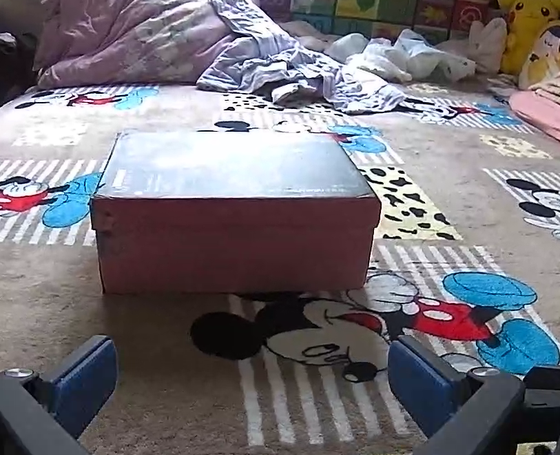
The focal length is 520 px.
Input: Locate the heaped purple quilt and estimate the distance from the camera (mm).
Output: x=134, y=23, 1362 mm
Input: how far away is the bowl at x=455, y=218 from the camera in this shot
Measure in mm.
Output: No bowl in view, so I can't say.
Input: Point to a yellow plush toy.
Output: x=530, y=26
